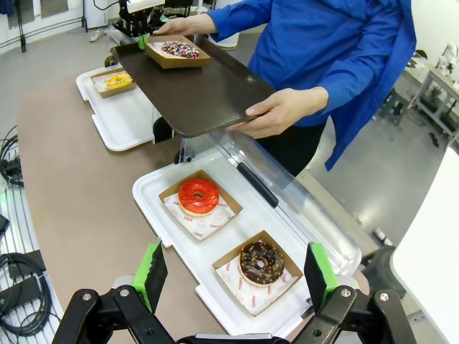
Cropping slivers off the image's upper edge, which object is lost sooner, the dark chocolate donut located at <259, 254> or the red donut located at <198, 193>?
the red donut
Reading the photo row by row from the top, which of the dark chocolate donut located at <259, 254> or the red donut located at <198, 193> would you reach first?
the red donut
